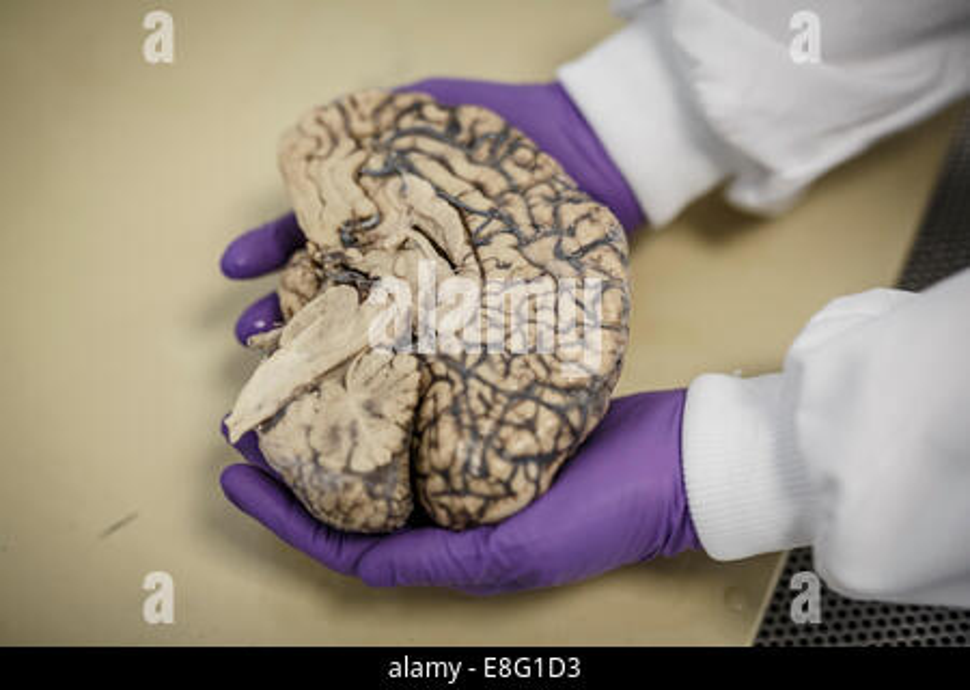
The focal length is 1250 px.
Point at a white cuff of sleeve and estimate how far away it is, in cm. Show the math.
Pixel: (744, 466)
Edge pixels: (727, 376), (761, 553)
Span in the image = √((761 - 727)² + (553 - 376)²) = 180 px
Real span ≈ 7.3 cm
Distance from the camera = focal length · real span / span in the image = 1250 · 7.3 / 180 = 50.7 cm
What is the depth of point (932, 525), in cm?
45.7
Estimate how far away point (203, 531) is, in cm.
57.6
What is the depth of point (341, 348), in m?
0.51
